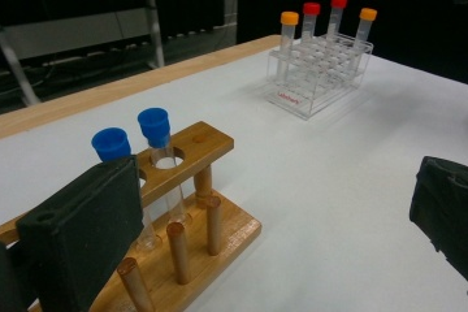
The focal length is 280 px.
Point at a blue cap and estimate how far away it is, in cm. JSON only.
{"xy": [111, 142], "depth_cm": 14.0}
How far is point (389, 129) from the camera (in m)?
0.39
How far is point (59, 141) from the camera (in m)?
0.32
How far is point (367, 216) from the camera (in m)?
0.27
